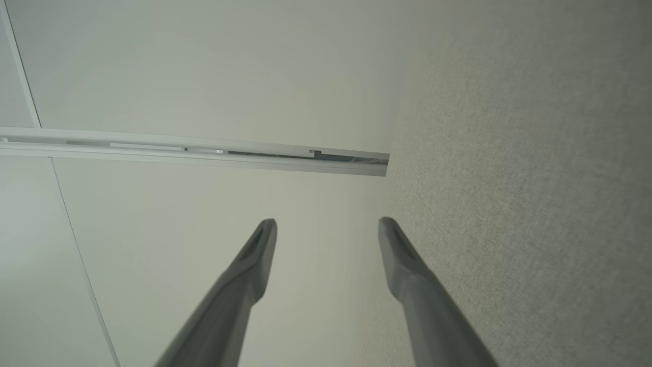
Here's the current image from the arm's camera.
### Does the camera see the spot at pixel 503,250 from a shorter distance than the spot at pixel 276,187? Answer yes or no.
yes

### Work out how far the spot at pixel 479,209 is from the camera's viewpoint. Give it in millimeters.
182

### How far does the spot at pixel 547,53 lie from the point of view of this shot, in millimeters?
140

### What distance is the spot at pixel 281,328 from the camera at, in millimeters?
879

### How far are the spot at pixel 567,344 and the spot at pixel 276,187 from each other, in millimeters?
650

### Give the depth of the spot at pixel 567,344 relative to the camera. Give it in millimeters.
114

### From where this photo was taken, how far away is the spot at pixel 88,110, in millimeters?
604

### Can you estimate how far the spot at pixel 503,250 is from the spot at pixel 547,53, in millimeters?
120

